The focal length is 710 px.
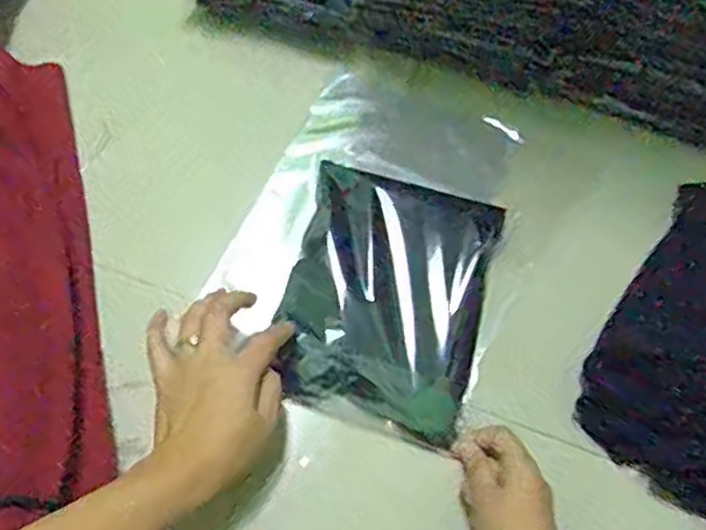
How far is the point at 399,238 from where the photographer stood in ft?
1.84

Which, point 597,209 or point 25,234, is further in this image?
point 597,209

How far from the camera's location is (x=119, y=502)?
0.41 m

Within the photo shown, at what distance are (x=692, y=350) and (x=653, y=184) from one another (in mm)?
153

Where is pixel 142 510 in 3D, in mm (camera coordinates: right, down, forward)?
(-124, 144, 411)

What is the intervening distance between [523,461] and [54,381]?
32.8 centimetres

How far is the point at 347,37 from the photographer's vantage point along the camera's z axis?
621 millimetres

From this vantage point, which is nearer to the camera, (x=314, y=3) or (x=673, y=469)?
(x=673, y=469)

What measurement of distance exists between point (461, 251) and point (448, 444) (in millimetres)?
149

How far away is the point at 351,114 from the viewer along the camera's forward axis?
2.037 feet

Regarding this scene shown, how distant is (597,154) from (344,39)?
0.784 feet

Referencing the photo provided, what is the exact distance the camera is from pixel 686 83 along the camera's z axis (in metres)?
0.58

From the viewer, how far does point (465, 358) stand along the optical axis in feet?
1.77

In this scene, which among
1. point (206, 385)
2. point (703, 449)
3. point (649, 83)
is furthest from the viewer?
point (649, 83)

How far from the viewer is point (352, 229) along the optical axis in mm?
561

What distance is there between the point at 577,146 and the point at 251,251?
0.29 m

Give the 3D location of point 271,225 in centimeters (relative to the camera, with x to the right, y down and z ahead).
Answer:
(-6.8, -3.3, 59.2)

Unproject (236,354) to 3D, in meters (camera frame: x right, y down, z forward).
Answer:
(-0.078, 0.059, 0.470)

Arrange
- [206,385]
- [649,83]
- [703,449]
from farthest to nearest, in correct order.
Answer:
[649,83] > [703,449] > [206,385]

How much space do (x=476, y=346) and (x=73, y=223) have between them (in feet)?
1.12

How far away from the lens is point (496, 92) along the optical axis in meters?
0.61

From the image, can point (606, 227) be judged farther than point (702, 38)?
Yes

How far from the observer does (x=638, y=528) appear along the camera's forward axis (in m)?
0.80
